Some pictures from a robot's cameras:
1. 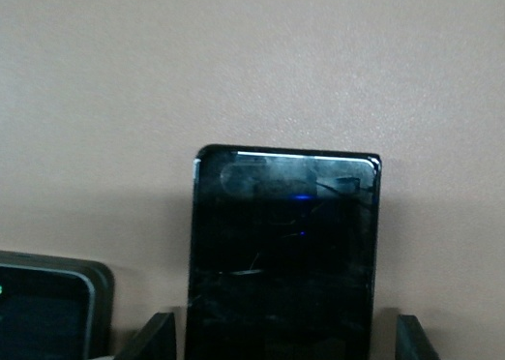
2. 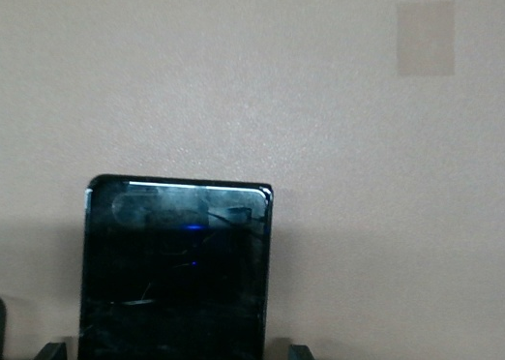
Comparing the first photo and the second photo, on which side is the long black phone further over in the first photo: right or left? Right.
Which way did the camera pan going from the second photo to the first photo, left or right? Left.
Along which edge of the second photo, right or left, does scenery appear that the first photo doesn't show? Right.
